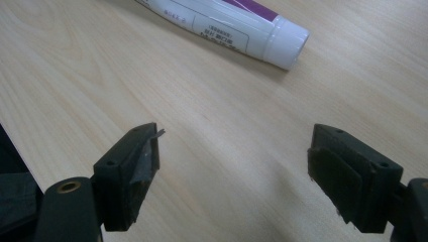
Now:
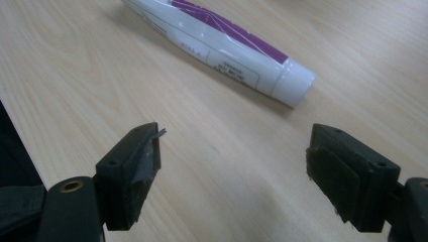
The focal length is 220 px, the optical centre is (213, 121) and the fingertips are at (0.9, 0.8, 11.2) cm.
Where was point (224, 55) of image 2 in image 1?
[210, 19]
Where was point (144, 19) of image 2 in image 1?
out of view
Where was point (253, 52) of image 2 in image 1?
[240, 12]
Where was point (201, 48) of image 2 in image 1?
[185, 14]
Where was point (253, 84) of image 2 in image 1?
[243, 48]
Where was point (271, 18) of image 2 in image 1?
out of view
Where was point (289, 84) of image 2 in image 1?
[280, 44]
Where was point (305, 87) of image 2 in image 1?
[298, 46]
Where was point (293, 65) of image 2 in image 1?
[283, 22]
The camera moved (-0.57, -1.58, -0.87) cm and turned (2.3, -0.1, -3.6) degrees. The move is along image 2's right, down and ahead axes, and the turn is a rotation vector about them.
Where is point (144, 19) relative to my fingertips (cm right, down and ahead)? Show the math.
Same point in image 1: out of view, so can't triangulate
Depth ~ 19.2 cm
Right of the camera = (x - centre x) * depth / focal length = (144 - 213) * 19.2 / 220 = -6.0 cm
Down from the camera = (y - centre y) * depth / focal length = (19 - 121) * 19.2 / 220 = -8.9 cm
From the fingertips = (right, down, depth) - fingertips = (-6.0, -8.9, 19.2) - (0.9, 0.8, 11.2) = (-6.9, -9.7, 8.0) cm
Between the fingers? no
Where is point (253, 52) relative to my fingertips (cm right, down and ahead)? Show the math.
Same point in image 1: (240, 12)
Lens distortion: small
Without the rotation = (240, 12) rotated by (-2.3, 0.1, 3.6) degrees = (246, 25)
Disparity in y = 25 - 52 = -27 px
Pixels from centre = 25 - 121 = -96 px
Depth = (focal length * move down - pixels from centre * move ahead) / disparity = (220 * (-1.58) - (-96) * (-0.87)) / (-27) = (-347.6 - 83.52) / (-27) = -431.12 / (-27) = 16.0 cm
Right of the camera = (x - centre x) * depth / focal length = (253 - 213) * 16.0 / 220 = 2.9 cm
Down from the camera = (y - centre y) * depth / focal length = (52 - 121) * 16.0 / 220 = -5.0 cm
From the fingertips = (right, down, depth) - fingertips = (2.9, -5.0, 16.0) - (0.9, 0.8, 11.2) = (2.0, -5.8, 4.8) cm
Between the fingers? no
